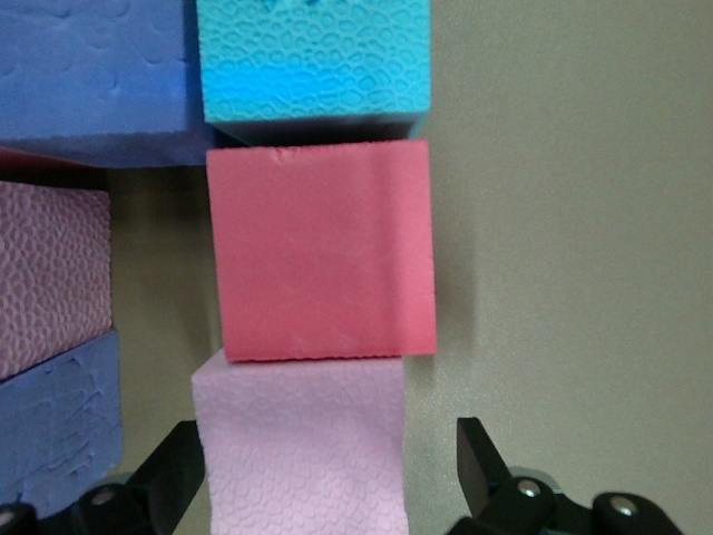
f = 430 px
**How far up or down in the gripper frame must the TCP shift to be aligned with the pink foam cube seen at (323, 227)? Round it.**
Up 0.08 m

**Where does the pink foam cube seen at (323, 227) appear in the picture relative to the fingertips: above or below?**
Above

